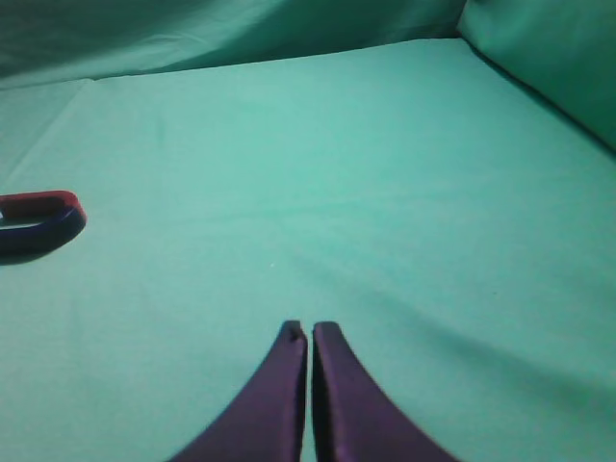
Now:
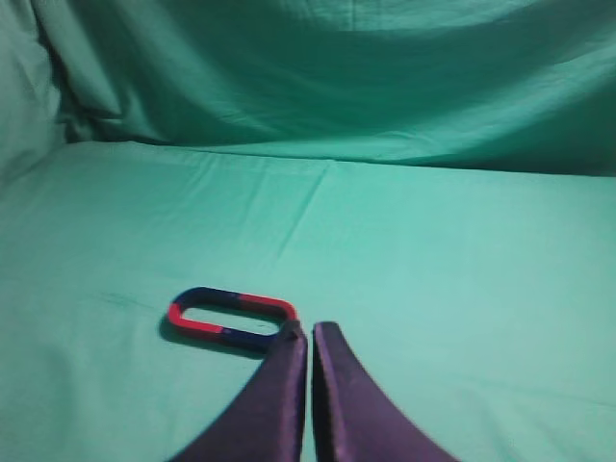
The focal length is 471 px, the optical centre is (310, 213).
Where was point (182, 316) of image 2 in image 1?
out of view
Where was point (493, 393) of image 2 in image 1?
[277, 216]
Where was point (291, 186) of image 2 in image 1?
[36, 108]
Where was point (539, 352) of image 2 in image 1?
[321, 174]
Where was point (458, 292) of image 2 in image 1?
[236, 150]
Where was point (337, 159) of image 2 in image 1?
[95, 77]
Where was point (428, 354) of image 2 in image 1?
[204, 205]
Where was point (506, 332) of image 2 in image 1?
[288, 168]
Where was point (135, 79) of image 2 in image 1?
out of view
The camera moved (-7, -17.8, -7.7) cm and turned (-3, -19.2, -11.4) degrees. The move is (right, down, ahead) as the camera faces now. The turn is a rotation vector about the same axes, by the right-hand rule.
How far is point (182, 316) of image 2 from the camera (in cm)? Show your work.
Match in image 1: out of view, so can't triangulate
Estimated depth ≈ 56.8 cm
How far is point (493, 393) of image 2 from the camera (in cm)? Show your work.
Match in image 1: (277, 216)
Lens distortion: small
With the camera's turn undone = (277, 216) rotated by (3, 19.2, 11.4) degrees = (440, 200)
Parallax in y = 200 − 393 = -193 px
Pixels from centre = 200 − 213 = -13 px
Depth = (focal length × move down − pixels from centre × move ahead) / parallax = (471 × (-17.8) − (-13) × (-7.7)) / (-193) = (-8383.8 − 100.1) / (-193) = -8483.9 / (-193) = 44.0 cm
